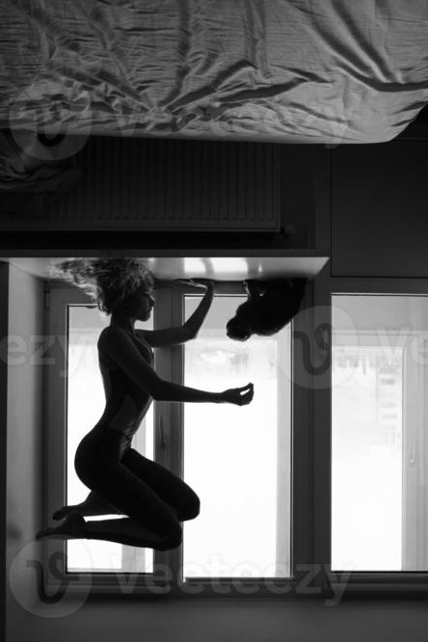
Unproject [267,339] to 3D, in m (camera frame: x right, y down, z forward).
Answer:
(0.20, 0.07, 2.33)

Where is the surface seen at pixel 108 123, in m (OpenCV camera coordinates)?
(-0.26, -0.48, 1.59)

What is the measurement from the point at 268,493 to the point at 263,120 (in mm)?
1340

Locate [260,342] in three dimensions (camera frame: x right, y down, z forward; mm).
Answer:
(174, 82, 2322)

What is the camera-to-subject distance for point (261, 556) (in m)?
2.26

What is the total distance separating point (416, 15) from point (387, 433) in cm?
153

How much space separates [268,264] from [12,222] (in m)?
0.78

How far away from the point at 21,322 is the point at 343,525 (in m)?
1.36

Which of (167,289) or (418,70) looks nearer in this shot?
(418,70)

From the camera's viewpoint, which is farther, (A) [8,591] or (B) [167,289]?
(B) [167,289]

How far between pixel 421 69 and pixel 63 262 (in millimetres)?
1053

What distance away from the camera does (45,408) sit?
7.52 ft

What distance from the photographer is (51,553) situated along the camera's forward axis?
2.22 meters

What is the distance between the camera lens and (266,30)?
3.85 ft

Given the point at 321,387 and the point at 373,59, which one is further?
the point at 321,387

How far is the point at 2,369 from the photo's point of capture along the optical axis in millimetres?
2000

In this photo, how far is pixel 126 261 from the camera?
171 centimetres

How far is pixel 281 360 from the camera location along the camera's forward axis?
91.2 inches

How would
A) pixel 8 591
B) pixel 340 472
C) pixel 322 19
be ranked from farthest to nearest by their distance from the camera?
pixel 340 472 → pixel 8 591 → pixel 322 19

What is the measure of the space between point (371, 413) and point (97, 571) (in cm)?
117

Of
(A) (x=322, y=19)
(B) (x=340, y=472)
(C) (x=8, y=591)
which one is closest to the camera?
(A) (x=322, y=19)

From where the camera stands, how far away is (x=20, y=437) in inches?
81.8

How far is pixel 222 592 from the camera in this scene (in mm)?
2242
